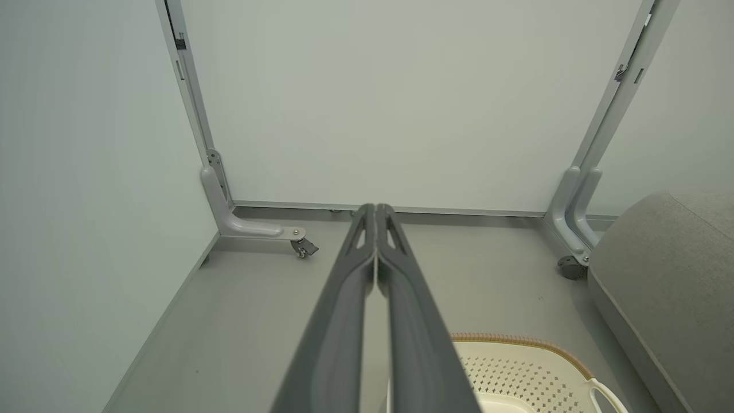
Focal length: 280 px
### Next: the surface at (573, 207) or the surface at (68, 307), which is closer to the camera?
The surface at (68, 307).

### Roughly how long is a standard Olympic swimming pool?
50 metres

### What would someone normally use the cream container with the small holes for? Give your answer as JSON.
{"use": "holding or carrying things such as laundry"}

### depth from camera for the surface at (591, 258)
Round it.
62cm.

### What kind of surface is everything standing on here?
Everything is standing on a plain grey floor.

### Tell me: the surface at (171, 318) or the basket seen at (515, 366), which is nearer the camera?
The basket seen at (515, 366).

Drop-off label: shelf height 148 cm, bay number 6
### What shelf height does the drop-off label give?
The label gives a shelf height of 148 cm.

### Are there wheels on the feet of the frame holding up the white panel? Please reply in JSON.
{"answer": "yes"}

